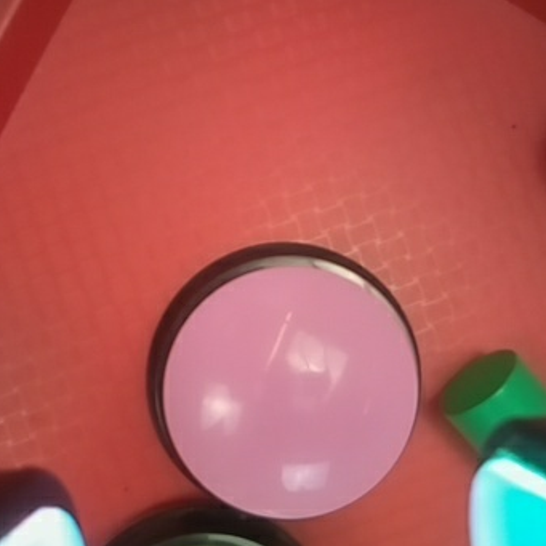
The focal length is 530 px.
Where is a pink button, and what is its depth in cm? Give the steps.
Position in the image: (287, 409)
Edges: (272, 517), (303, 258)
Span in pixels = sqrt((303 - 272)^2 + (517 - 258)^2) = 261 px
Real span: about 7.1 cm
Depth = focal length * real span / span in pixels = 530 * 7.1 / 261 = 14.4 cm
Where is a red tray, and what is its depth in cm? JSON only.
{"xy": [173, 95], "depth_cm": 17.0}
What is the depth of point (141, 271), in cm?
17.0
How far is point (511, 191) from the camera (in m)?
0.178
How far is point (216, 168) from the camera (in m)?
0.171
